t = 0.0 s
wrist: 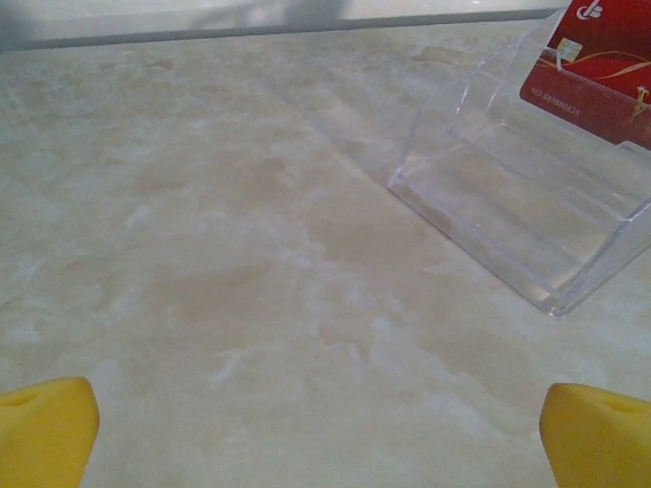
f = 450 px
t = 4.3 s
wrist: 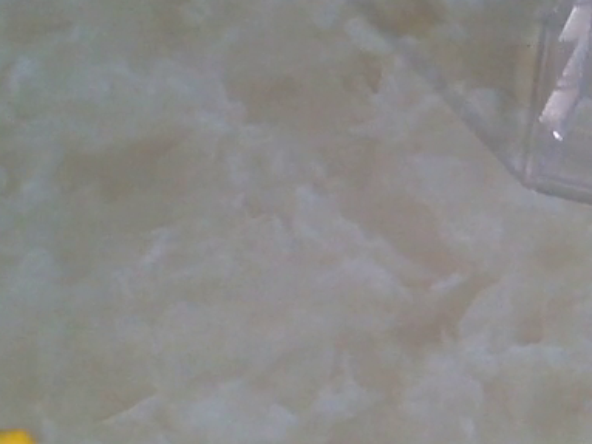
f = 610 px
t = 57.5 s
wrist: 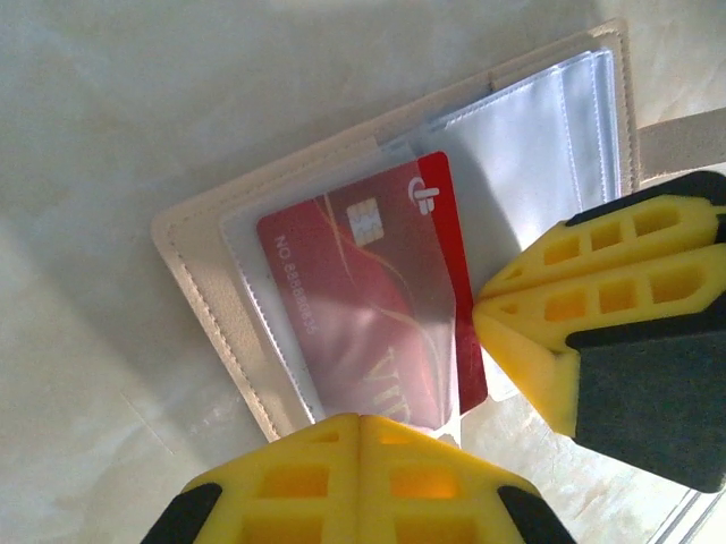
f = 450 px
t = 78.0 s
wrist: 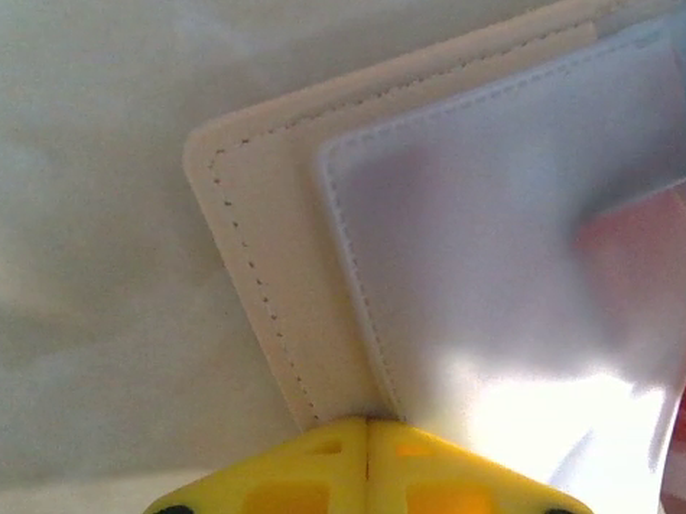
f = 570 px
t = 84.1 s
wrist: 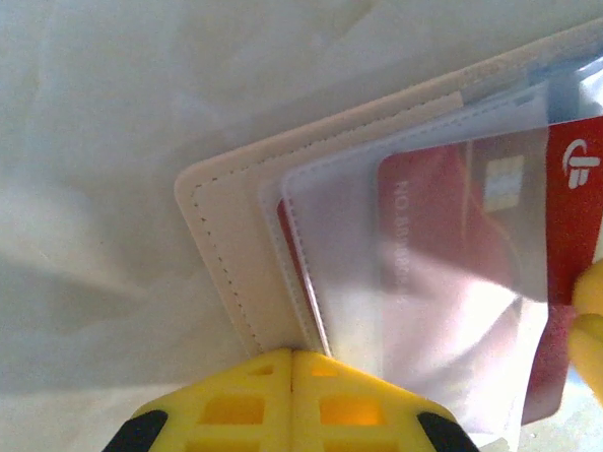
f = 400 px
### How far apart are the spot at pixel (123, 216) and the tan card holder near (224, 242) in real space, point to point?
~0.8 in.

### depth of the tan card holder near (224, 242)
~3.2 in.

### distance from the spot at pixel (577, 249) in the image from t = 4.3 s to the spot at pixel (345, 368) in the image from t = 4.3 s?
~4.3 in.

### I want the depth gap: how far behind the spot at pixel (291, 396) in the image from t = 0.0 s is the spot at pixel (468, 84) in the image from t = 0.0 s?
~5.8 in.

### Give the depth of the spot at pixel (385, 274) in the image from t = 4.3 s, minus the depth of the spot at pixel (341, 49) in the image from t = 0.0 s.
-4.4 in.

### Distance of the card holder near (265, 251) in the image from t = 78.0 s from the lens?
~3.1 in.

